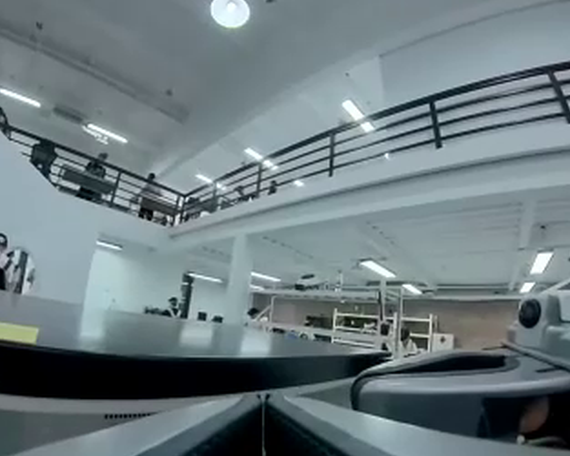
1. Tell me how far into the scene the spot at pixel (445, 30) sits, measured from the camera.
It's roughly 2.86 metres from the lens.
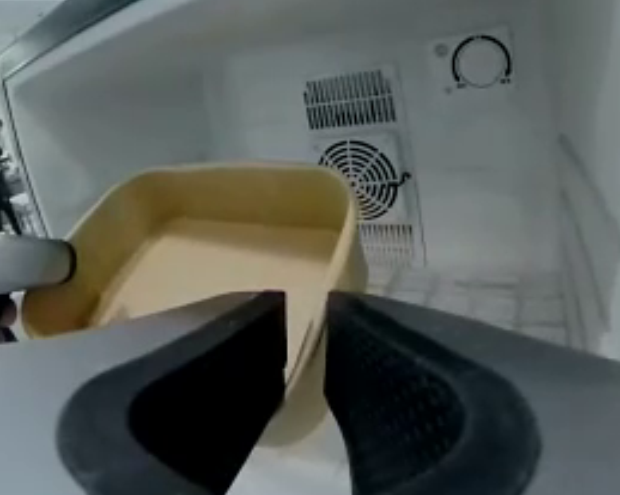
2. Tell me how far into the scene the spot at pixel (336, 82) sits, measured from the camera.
It's roughly 0.30 metres from the lens.
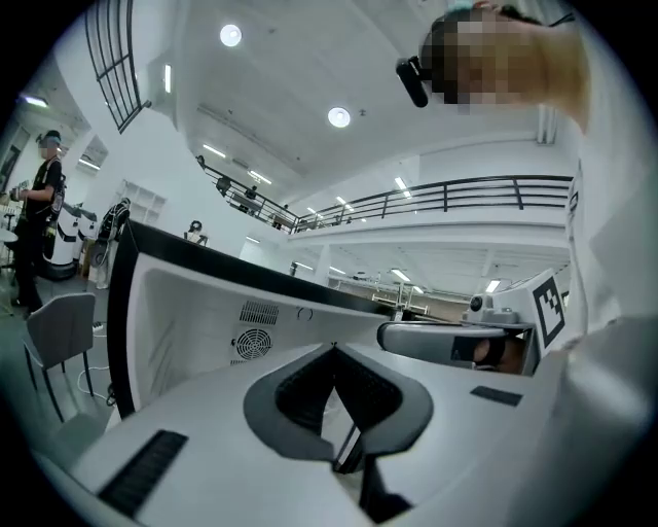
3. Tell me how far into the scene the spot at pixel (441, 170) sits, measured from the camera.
It's roughly 2.47 metres from the lens.
